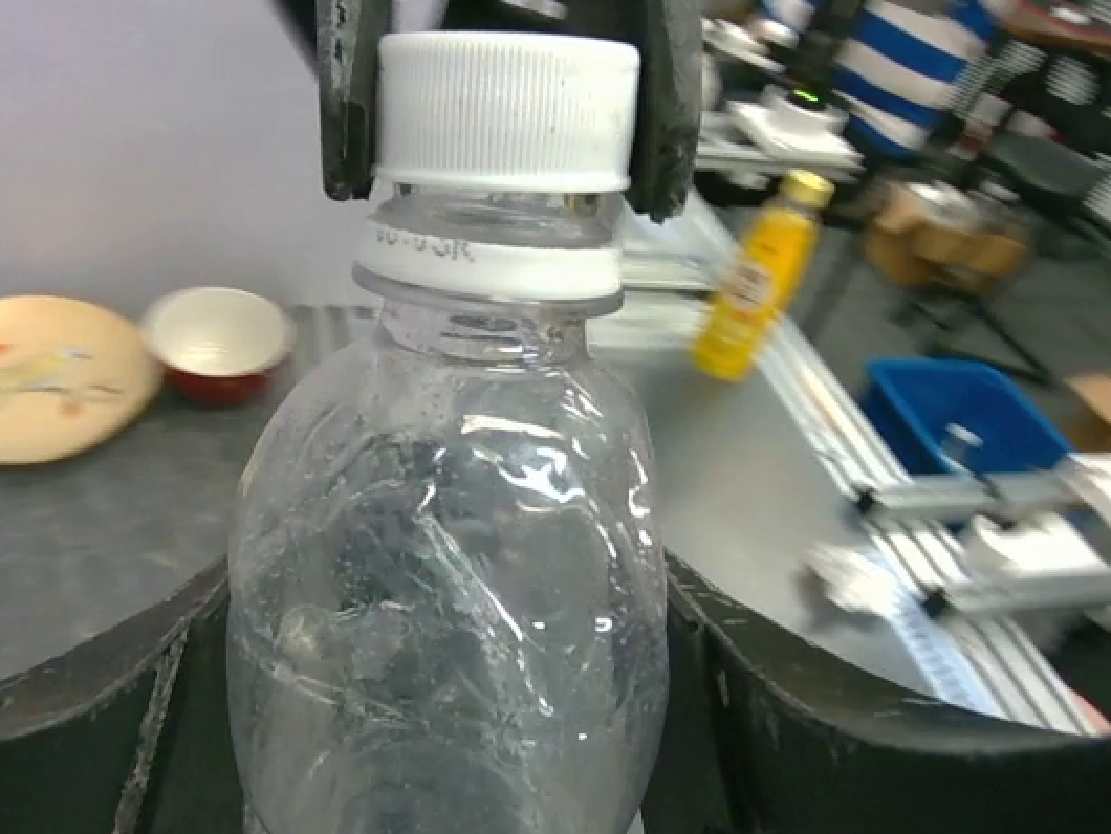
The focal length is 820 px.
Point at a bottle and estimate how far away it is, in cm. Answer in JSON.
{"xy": [449, 677], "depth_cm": 8.7}
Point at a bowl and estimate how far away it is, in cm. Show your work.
Position in the image: (221, 340)
Edges: (147, 346), (292, 346)
Size in the image = 292 - 147 = 145 px
Physical size ≈ 11.6 cm
Depth = focal length · physical size / size in the image = 820 · 11.6 / 145 = 65.6 cm
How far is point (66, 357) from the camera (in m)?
0.702
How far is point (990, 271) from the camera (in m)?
2.789
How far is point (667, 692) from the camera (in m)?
0.102
